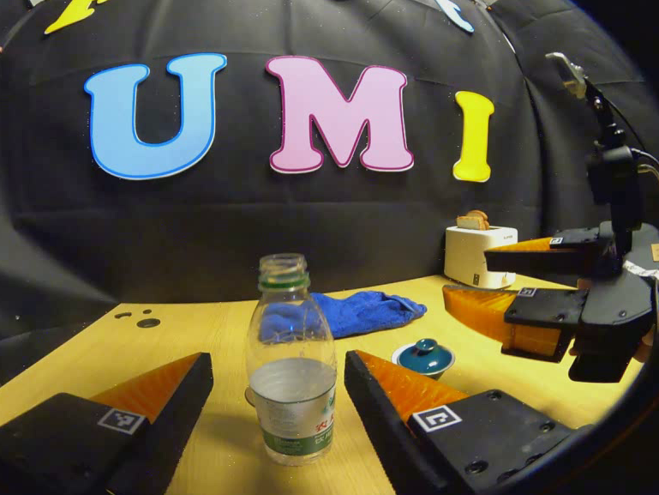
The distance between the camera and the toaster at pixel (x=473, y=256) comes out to 0.650 m.
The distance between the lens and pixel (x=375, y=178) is 0.615 m.
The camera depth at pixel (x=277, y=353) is 0.139 m.
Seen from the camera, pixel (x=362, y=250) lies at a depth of 0.675 m.
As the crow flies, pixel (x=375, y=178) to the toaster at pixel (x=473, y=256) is 0.340 m.
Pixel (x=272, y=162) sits 0.519 m from the camera.
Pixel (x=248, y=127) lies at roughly 0.482 m from the camera.
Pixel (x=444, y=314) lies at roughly 0.531 m from the camera.
